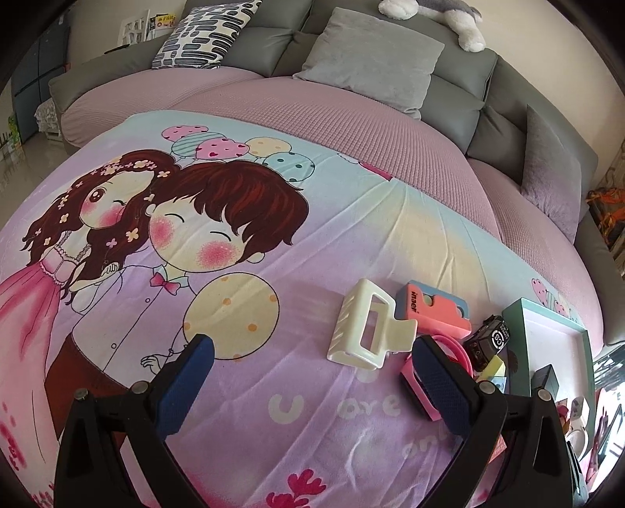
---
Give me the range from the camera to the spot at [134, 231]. 0.162 m
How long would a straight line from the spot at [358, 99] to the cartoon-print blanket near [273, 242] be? 0.569 m
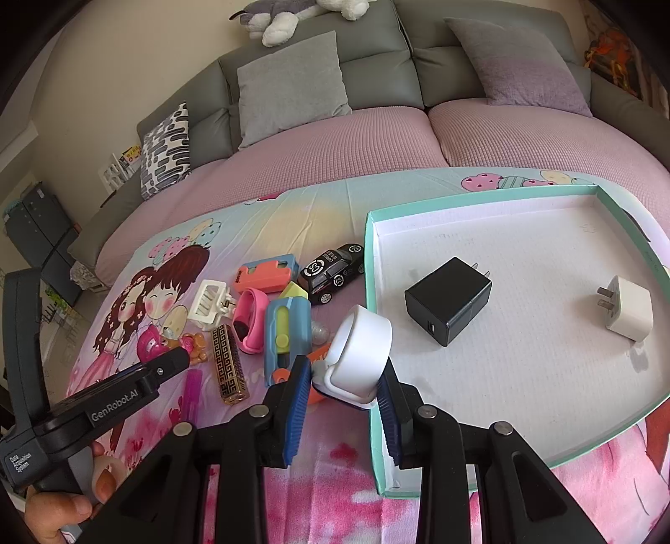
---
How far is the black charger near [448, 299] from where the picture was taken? 0.155 m
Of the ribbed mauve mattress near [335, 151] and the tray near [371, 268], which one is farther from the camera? the ribbed mauve mattress
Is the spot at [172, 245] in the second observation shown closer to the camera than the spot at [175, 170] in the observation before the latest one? no
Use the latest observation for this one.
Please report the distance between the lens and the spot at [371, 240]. 0.221 m
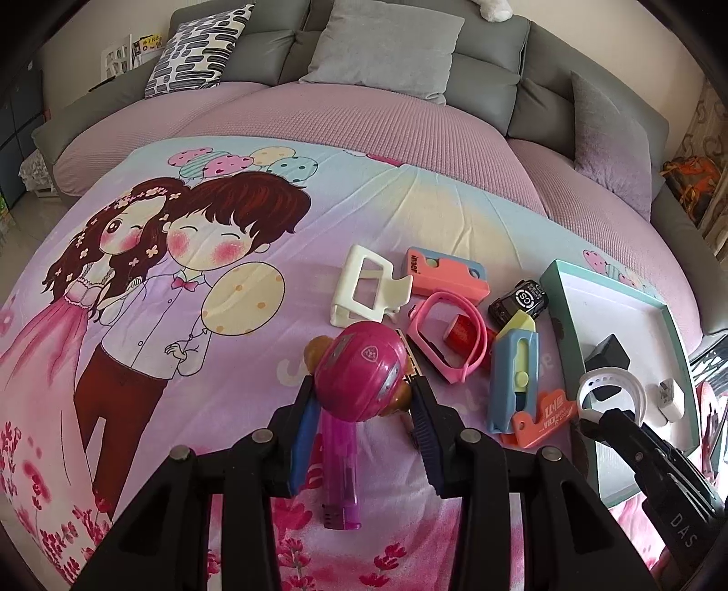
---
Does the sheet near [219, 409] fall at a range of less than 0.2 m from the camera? yes
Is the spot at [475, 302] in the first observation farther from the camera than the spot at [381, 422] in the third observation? yes
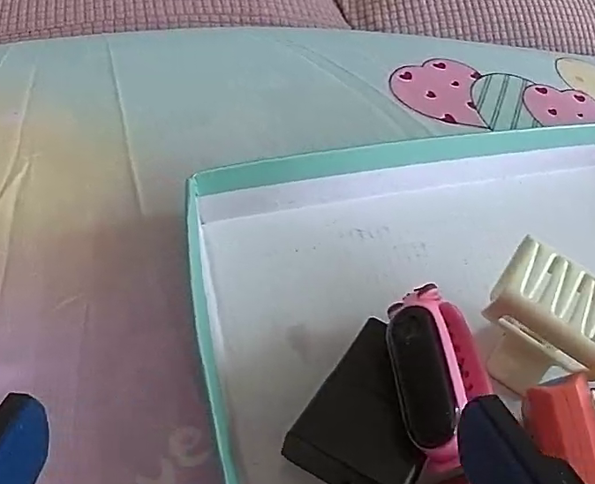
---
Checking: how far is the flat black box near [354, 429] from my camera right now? 0.154 m
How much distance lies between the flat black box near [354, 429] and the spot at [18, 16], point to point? 0.360 m
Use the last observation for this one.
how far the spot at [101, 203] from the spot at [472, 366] 0.166 m
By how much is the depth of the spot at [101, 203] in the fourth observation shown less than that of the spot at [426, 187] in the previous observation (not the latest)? 0.070 m
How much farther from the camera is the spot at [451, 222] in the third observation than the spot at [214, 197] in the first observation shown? 0.069 m
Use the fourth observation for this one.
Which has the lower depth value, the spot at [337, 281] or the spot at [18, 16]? the spot at [337, 281]
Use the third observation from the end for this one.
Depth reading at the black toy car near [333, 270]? 0.220 m
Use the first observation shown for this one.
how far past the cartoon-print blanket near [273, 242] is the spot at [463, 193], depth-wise 0.178 m
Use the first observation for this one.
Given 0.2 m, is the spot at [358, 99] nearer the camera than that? no
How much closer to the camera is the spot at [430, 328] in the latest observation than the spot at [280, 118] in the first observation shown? 0.198 m
